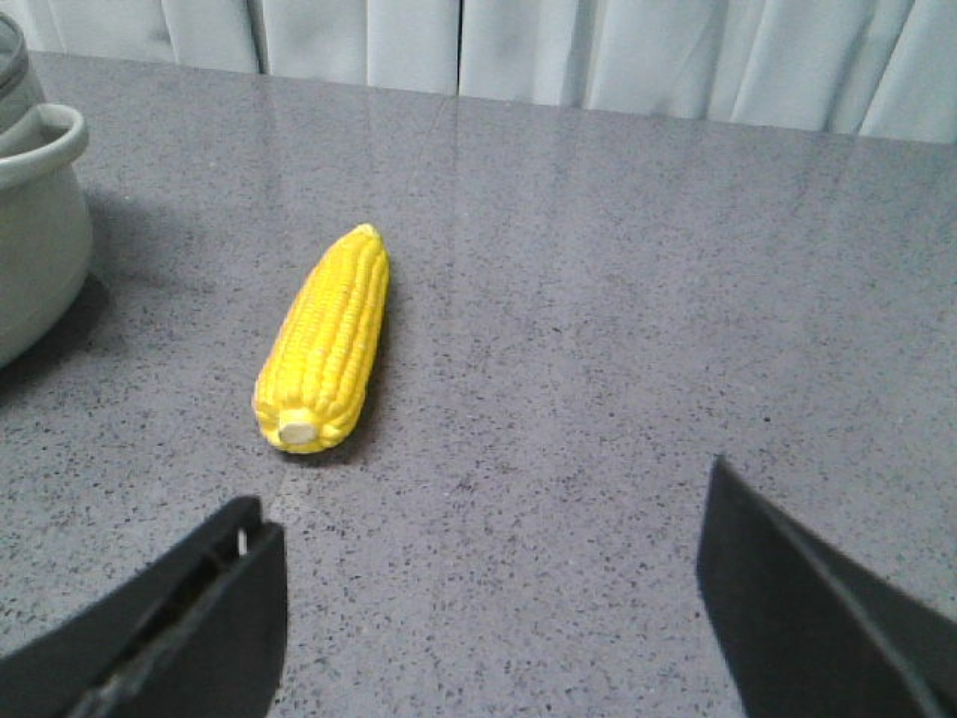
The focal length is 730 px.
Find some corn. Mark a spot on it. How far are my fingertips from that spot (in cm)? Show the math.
Where the fingertips would meet: pixel (492, 543), depth: about 11.7 cm
Corn: pixel (310, 385), depth: about 32.6 cm
Ahead = object depth - fingertip depth = 32.6 - 11.7 = 20.9 cm
Right of the fingertips: about -7.6 cm
Down from the fingertips: about -1.3 cm
Straight-line distance = sqrt(ahead^2 + right^2 + down^2) = sqrt(20.9^2 + (-7.6)^2 + (-1.3)^2) = 22.3 cm
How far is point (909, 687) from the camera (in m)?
0.063
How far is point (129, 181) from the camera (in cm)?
55.3
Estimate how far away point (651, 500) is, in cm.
34.5
